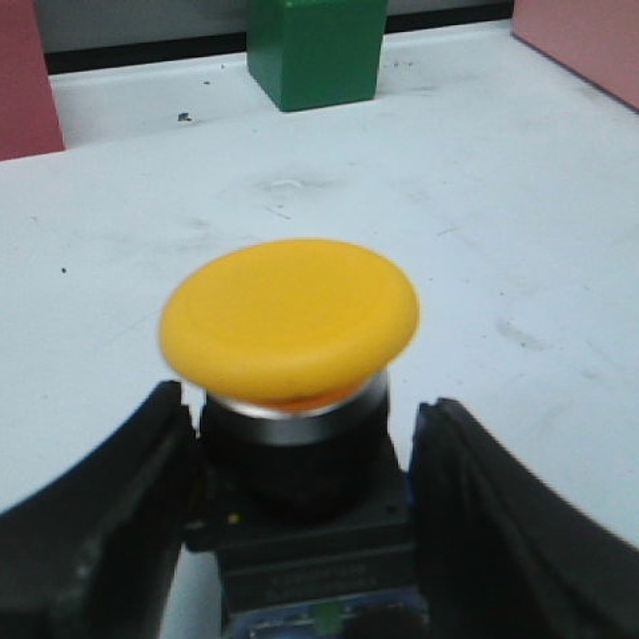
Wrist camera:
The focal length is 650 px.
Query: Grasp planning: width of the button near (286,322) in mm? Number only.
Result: 40
